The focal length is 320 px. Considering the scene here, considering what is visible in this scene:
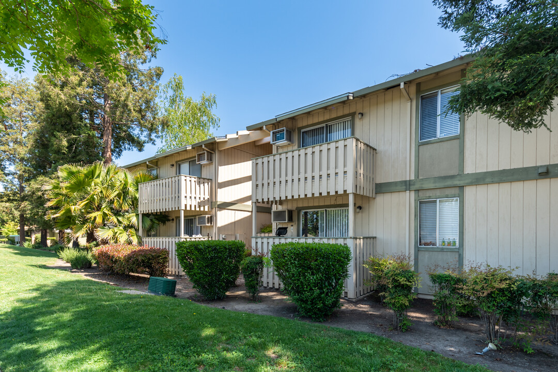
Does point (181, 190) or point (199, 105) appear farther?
point (199, 105)

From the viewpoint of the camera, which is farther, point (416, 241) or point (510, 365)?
point (416, 241)

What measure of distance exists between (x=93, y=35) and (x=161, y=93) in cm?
2381

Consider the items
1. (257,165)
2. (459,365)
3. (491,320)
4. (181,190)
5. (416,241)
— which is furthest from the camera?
(181,190)

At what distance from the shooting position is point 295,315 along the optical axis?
721 centimetres

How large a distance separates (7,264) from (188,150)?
9.41 metres

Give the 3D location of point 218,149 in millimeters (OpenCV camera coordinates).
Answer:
(-2807, -1698, 14914)

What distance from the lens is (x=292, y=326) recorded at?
5.97 metres

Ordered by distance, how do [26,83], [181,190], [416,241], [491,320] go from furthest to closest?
[26,83]
[181,190]
[416,241]
[491,320]

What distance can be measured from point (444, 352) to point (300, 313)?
2.89 metres

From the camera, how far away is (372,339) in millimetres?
5363

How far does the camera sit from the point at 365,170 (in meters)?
9.61

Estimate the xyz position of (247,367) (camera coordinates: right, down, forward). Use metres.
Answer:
(-0.43, 2.47, 4.37)

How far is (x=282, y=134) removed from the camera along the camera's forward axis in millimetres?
11891

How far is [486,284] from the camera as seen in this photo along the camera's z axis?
17.4 feet

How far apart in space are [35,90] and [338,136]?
26081mm

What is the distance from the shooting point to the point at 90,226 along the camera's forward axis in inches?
646

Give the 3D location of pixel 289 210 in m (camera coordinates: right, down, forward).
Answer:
(0.38, 0.90, 12.02)

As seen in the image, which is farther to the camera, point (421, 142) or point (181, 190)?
point (181, 190)

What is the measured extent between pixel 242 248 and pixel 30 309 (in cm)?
497

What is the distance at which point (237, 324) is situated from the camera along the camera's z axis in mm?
5938

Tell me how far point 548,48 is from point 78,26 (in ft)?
25.5

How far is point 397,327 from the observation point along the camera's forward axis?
622 centimetres
